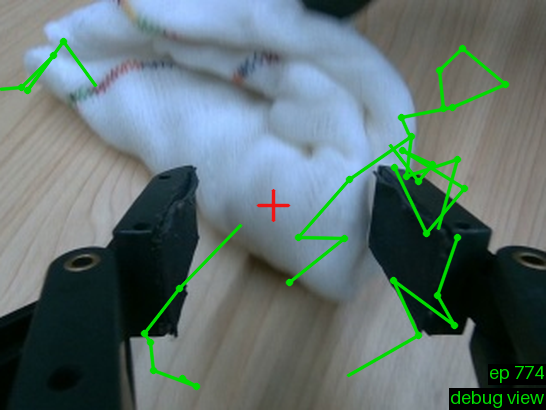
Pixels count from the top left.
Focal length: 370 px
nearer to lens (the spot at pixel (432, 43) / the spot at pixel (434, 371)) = the spot at pixel (434, 371)
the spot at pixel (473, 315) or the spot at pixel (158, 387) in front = the spot at pixel (473, 315)
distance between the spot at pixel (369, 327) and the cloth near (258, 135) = 7.3 centimetres
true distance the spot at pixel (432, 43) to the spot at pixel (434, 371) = 16.1 centimetres
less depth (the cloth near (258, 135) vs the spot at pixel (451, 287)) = the spot at pixel (451, 287)
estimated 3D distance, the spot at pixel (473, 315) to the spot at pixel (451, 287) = 0.7 centimetres
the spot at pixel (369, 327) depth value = 12.0 centimetres
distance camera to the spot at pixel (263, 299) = 12.2 centimetres
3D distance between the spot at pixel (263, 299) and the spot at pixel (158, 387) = 4.1 centimetres
